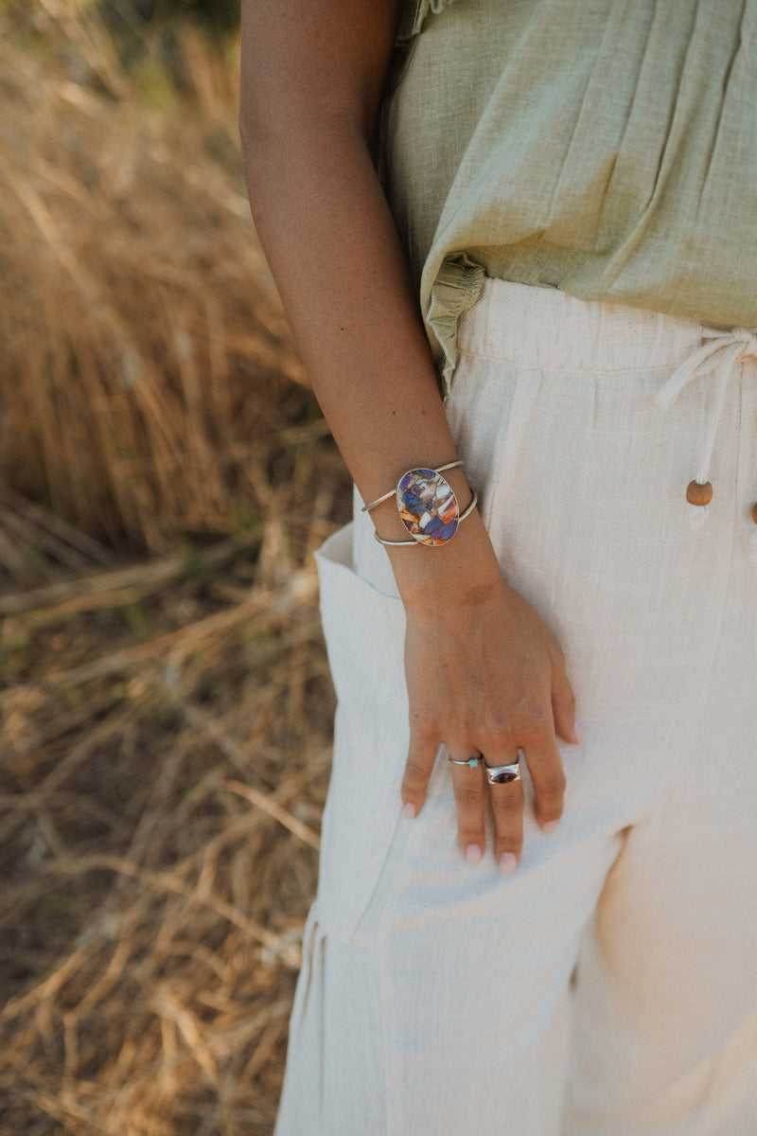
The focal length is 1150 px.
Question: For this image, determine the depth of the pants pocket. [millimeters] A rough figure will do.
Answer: 701

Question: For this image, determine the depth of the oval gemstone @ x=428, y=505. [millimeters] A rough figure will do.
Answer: 609

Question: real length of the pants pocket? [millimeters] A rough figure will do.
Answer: 249

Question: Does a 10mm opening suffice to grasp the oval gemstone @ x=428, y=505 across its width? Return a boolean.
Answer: false

